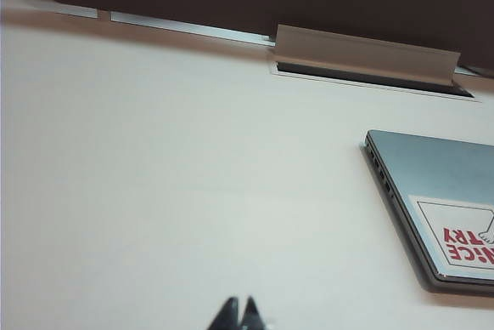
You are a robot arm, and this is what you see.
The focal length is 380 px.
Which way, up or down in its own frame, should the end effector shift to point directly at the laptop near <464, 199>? down
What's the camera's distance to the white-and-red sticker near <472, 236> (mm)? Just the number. 334
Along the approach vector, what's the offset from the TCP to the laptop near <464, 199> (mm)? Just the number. 251
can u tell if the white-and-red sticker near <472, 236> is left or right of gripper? right
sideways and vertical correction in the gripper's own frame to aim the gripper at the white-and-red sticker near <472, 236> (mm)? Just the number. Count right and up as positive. [174, -142]
